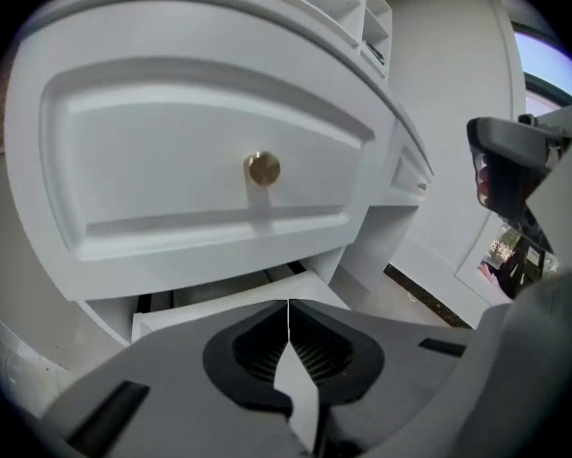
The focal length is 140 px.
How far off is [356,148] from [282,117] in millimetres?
106

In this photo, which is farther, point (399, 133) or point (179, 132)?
point (399, 133)

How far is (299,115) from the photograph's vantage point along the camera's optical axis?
0.103 m

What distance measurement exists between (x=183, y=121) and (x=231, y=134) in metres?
0.033

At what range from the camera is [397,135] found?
0.591 feet

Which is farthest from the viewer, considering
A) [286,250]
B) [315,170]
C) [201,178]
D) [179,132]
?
[286,250]

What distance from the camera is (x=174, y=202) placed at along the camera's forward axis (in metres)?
0.090

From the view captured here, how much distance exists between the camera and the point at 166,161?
73 millimetres

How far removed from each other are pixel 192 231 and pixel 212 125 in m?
0.081

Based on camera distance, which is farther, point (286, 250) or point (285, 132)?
point (286, 250)

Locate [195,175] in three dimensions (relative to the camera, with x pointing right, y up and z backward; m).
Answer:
(-0.063, 0.037, -0.088)

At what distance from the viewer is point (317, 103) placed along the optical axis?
0.102 m

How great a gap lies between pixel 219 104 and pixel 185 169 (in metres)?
0.049

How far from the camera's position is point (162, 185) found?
7.9 cm

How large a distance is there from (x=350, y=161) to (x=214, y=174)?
0.492 feet

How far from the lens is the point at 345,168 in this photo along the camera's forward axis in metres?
0.158

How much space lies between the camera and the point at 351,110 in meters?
0.120

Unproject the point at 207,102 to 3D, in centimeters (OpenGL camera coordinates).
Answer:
(-5.1, 8.1, -6.8)

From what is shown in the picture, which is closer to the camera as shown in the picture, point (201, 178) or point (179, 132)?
point (179, 132)

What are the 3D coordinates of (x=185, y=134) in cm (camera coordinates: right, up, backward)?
(-6.5, 6.0, -7.2)

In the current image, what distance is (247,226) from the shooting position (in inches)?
5.12

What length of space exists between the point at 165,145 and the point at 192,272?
0.104m

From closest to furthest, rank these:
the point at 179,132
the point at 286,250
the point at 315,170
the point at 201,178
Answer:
the point at 179,132
the point at 201,178
the point at 315,170
the point at 286,250
